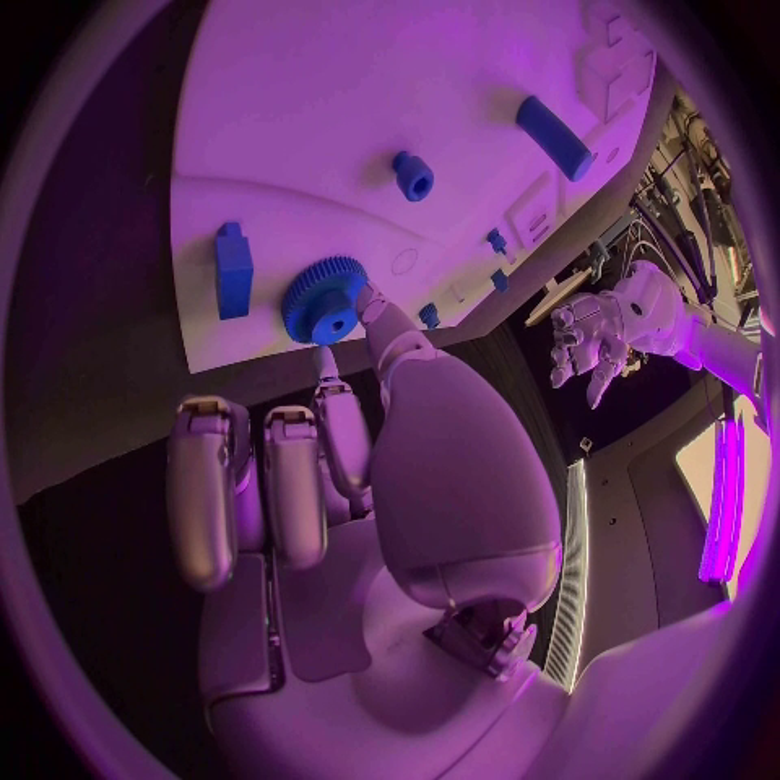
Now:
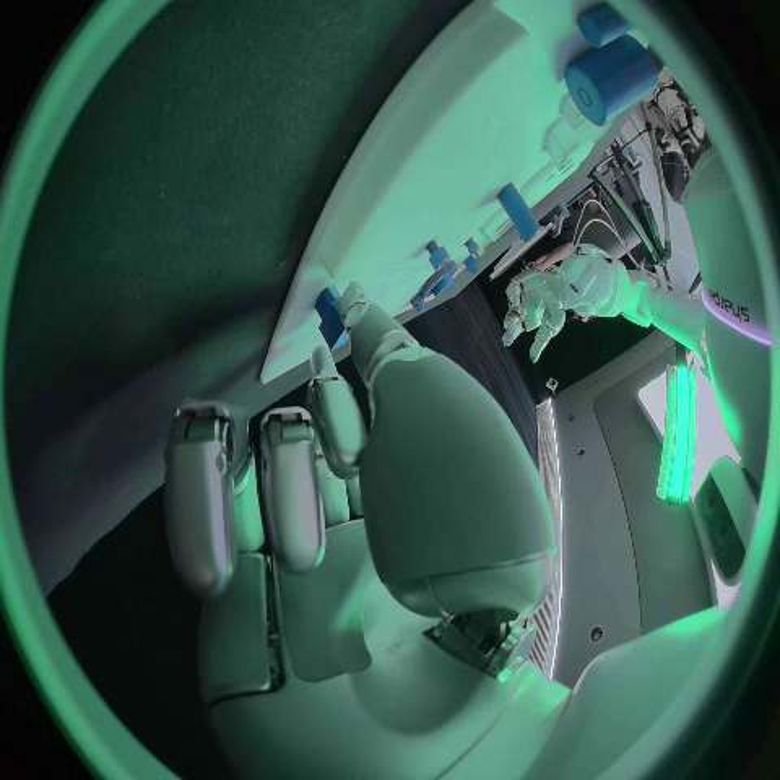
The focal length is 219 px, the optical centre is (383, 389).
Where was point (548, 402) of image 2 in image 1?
[580, 463]
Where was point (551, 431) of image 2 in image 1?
[582, 496]
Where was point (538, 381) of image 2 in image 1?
[572, 440]
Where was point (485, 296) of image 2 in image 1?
[518, 344]
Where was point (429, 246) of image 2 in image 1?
[398, 163]
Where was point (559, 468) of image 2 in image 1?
[588, 537]
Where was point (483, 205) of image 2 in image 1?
[495, 126]
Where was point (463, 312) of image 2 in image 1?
[497, 361]
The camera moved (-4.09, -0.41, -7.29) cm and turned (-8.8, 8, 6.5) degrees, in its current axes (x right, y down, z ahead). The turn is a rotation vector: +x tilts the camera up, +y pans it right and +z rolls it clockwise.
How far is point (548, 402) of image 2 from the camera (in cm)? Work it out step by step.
In image 1: (580, 463)
Lens distortion: too large to triangulate
Estimated depth ~ 249.8 cm
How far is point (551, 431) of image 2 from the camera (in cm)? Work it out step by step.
In image 1: (582, 496)
Lens distortion: too large to triangulate
Estimated depth ~ 214.1 cm
